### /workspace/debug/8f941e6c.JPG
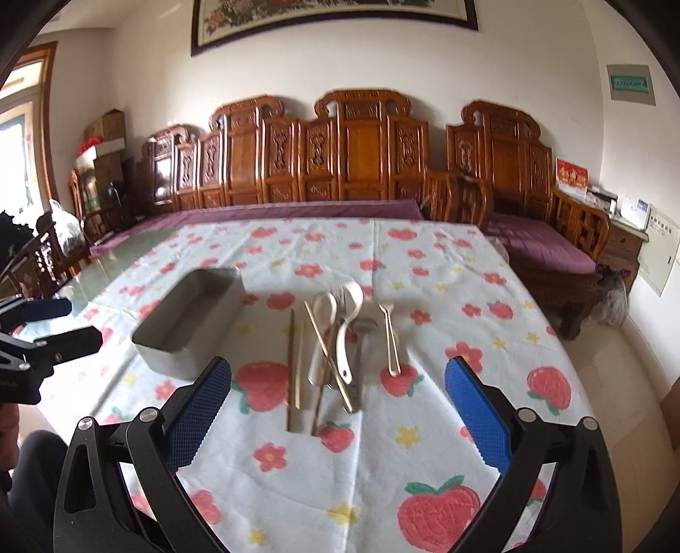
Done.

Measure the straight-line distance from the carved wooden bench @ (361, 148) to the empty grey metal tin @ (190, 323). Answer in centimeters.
123.5 centimetres

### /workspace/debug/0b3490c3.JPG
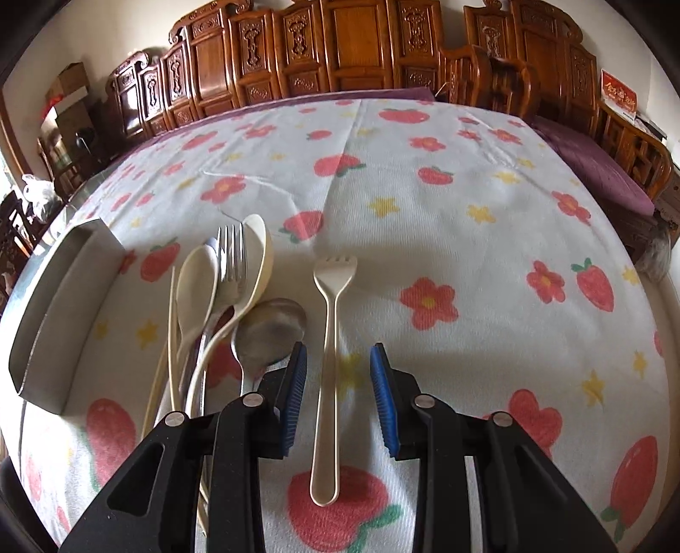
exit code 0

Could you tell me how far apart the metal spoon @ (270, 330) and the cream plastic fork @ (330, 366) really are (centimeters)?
4.1 centimetres

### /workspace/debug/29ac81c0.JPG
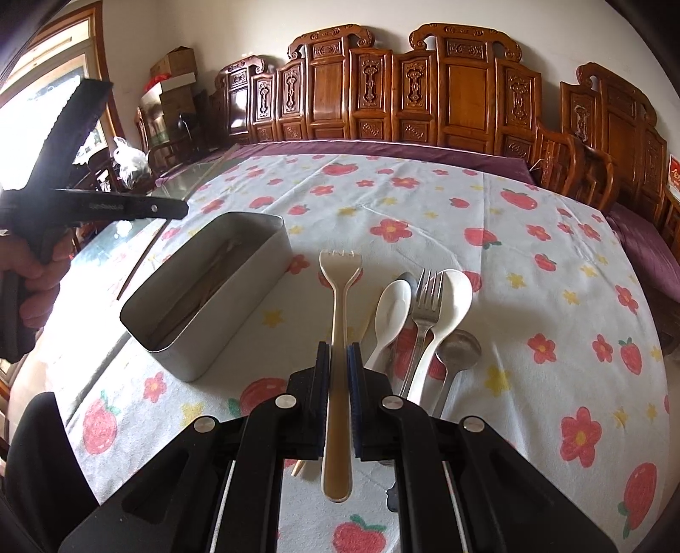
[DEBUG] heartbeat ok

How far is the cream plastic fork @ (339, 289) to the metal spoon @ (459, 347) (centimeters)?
13.0 centimetres

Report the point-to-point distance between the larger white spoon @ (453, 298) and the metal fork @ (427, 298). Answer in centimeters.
2.5 centimetres

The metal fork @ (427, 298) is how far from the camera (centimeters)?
23.7 centimetres

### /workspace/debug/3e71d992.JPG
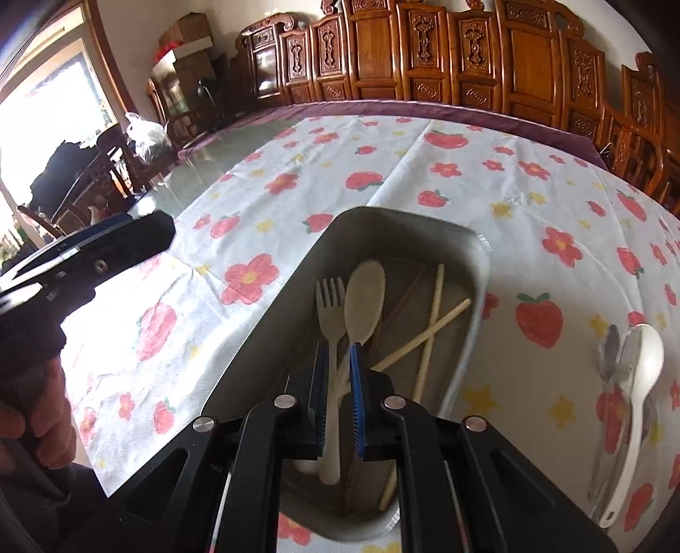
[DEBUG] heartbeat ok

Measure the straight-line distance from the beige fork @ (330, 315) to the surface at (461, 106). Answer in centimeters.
111.8 centimetres

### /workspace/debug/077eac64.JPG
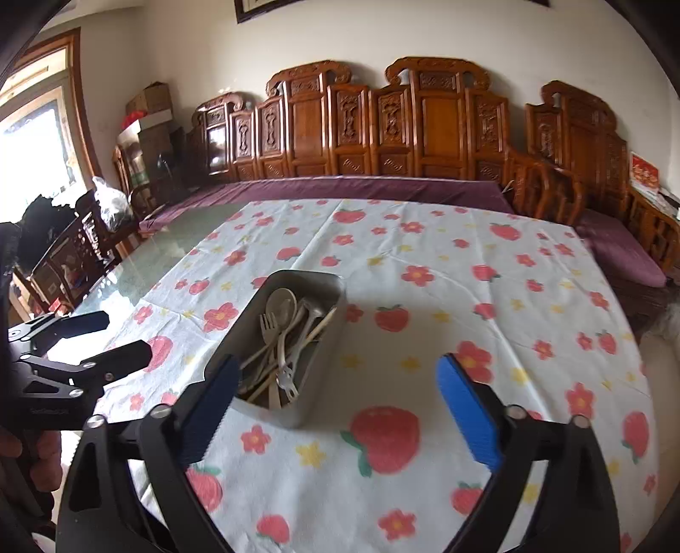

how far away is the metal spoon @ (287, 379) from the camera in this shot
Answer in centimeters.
28.6 centimetres

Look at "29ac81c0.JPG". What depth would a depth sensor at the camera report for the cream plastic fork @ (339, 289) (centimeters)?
14.8 centimetres

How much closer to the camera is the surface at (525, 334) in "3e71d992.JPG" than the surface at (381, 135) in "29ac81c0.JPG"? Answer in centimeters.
94.9 centimetres

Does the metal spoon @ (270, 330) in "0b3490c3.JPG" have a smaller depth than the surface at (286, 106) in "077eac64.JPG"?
yes

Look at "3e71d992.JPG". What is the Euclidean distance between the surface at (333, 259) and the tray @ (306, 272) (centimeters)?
3.3 centimetres

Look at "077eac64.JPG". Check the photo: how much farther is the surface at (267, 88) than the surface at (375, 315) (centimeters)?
80.7 centimetres

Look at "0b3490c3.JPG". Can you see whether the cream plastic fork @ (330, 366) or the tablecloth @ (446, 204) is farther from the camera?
the tablecloth

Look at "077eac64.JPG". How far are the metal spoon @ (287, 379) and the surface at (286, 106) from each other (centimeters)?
149.8 centimetres

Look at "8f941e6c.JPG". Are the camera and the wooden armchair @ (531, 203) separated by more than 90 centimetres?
yes

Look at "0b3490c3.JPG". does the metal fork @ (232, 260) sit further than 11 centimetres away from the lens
yes

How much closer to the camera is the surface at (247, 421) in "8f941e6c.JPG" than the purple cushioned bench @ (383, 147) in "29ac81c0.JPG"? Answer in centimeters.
75.1 centimetres

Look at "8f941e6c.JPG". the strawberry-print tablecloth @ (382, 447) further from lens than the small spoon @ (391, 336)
no

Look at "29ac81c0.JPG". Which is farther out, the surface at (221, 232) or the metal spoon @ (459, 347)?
the surface at (221, 232)

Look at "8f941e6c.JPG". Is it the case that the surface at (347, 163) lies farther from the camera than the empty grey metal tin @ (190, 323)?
yes

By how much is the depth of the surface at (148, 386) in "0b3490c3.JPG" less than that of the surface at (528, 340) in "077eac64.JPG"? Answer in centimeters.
16.0 centimetres

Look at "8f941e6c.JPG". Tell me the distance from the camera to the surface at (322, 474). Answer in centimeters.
20.3 centimetres

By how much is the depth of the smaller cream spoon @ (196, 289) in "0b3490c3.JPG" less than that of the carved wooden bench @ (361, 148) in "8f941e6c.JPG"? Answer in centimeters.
109.8 centimetres

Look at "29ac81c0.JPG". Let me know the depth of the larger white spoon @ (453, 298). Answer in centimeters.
22.9 centimetres

